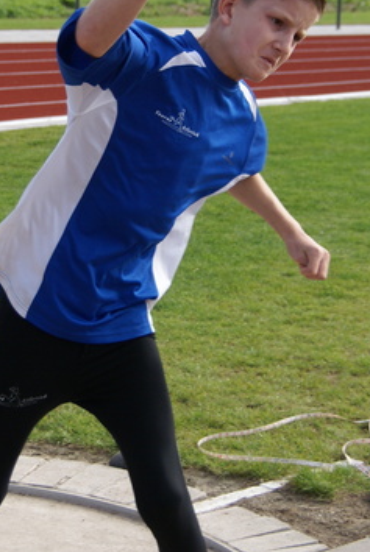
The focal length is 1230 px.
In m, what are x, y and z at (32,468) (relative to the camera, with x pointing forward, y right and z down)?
(4.33, -0.53, 0.67)

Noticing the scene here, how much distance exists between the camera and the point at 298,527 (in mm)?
3952

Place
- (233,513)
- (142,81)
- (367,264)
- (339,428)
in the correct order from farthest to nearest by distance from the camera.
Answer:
1. (367,264)
2. (339,428)
3. (233,513)
4. (142,81)

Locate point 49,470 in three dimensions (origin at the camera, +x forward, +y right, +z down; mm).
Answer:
(4305, -471, 672)

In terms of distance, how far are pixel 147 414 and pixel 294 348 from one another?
3158 millimetres

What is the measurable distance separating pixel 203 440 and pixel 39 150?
22.9 feet

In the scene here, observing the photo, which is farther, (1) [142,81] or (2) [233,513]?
(2) [233,513]

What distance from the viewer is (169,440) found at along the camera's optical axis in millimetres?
2778

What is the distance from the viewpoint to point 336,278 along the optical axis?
725 centimetres

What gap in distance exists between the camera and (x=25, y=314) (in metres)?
2.72

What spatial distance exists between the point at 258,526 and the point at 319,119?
1029cm

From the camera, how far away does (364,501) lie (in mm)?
4201

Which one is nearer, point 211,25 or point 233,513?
point 211,25

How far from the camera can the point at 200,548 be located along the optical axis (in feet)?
9.22

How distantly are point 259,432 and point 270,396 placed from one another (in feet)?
1.46

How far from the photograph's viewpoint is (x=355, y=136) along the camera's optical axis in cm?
1259

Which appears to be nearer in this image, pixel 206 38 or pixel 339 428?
pixel 206 38

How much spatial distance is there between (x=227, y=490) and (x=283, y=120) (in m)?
9.71

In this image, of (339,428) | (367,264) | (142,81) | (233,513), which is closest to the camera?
(142,81)

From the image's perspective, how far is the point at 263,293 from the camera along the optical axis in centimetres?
684

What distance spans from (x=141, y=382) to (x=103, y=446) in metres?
1.86

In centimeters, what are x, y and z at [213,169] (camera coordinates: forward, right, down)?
(279, 6, -24)

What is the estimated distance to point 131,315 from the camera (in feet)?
9.02
